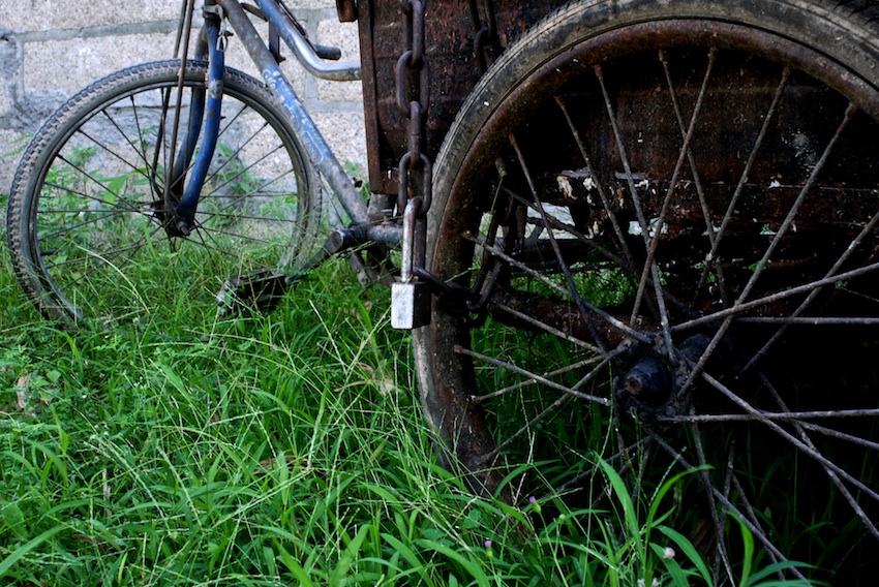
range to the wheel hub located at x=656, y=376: 38.3 inches.
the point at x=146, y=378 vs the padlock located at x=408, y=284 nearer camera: The padlock located at x=408, y=284.
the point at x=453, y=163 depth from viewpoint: 42.5 inches.
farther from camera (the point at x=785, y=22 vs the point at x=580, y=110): The point at x=580, y=110.
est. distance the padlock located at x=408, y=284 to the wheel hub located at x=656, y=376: 8.8 inches.
